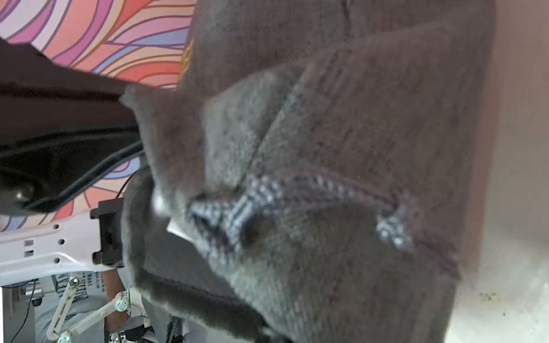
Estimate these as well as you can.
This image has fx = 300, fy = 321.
Q: How far back from the lens is pixel <36, 75>?
A: 0.103 m.
Q: Give the depth of pixel <497, 288> relative to the camera.
A: 0.127 m.
Q: Need depth of pixel <178, 34> from the camera.
A: 0.602 m.
Q: 0.075 m — is pixel <45, 115> closer than that to the camera? Reply YES or NO.
A: NO.
Q: Checking: how far is pixel <114, 260> from my camera right now?
A: 0.356 m.
